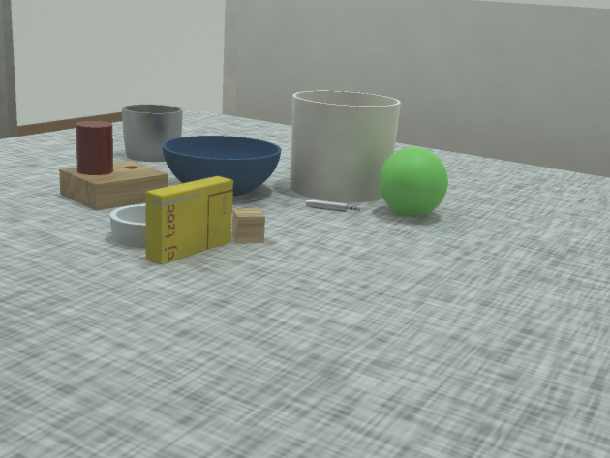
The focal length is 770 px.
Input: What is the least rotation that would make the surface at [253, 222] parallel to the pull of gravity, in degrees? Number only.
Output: 1
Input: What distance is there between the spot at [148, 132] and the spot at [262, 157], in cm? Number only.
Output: 20.4
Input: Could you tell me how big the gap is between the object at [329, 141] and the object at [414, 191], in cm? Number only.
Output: 2.0
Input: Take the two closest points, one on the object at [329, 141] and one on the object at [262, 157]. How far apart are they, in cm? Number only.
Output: 1.4
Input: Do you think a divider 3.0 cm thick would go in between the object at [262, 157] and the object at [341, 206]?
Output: yes
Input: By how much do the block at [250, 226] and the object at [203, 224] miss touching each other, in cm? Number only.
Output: 0.4
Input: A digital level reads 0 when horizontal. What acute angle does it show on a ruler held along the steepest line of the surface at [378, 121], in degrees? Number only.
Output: 89
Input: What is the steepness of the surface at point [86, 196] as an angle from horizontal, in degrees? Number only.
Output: 90
